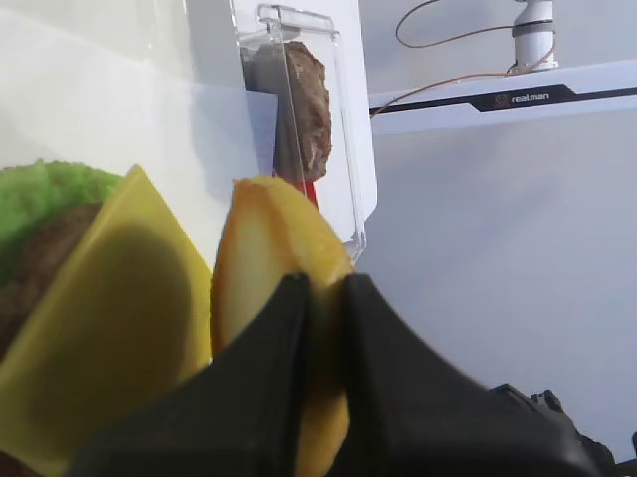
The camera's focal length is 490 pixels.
Prompt: Which is the more distant of the spot at pixel (82, 186) and the spot at pixel (475, 277)? Tell me briefly.
Response: The spot at pixel (475, 277), I'd say.

Prompt: does the camera sit more than 0.8 m from the spot at pixel (400, 85)
Response: Yes

Prompt: Depth-wise, which is further back, the spot at pixel (304, 388) or the spot at pixel (31, 28)? Tell me briefly.
Response: The spot at pixel (31, 28) is the more distant one.

Prompt: How far is the spot at pixel (304, 388) to the spot at pixel (31, 28)? Tell me briefly.
Response: Approximately 0.16 m.

Prompt: Work out how far the spot at pixel (557, 306) is from the camera's viewpoint. Tell me briefly.
Response: It's 1.79 m away.

Prompt: Under 0.8 m from the camera, the spot at pixel (566, 290)?
Response: No

